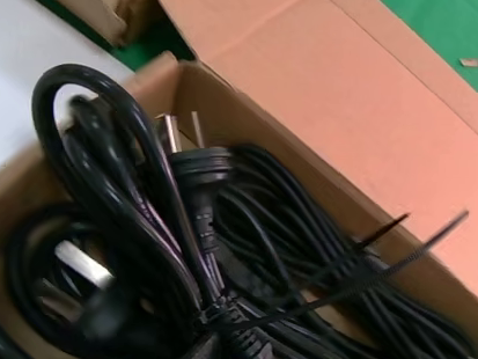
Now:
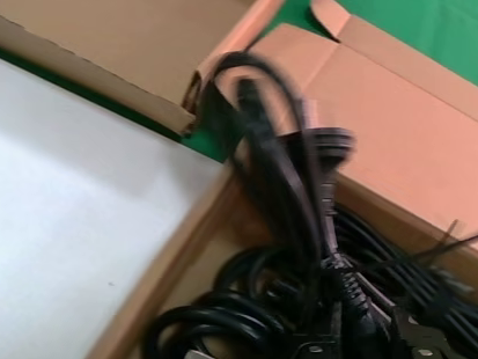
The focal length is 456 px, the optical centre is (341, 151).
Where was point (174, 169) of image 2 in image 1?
hidden
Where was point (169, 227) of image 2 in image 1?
hidden
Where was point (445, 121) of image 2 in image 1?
[409, 94]
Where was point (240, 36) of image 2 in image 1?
out of view
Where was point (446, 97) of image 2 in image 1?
[416, 72]
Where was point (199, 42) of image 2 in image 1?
out of view
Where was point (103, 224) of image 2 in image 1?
out of view
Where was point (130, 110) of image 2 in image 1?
[56, 2]
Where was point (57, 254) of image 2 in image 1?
out of view
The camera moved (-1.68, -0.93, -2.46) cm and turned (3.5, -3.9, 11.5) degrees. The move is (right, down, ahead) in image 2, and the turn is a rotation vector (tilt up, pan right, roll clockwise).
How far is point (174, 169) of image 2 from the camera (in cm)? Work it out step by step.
Match in image 1: hidden, so can't triangulate
Depth ≈ 27.0 cm
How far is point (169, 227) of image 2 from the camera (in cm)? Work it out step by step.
Match in image 1: hidden, so can't triangulate
Depth ≈ 25.1 cm
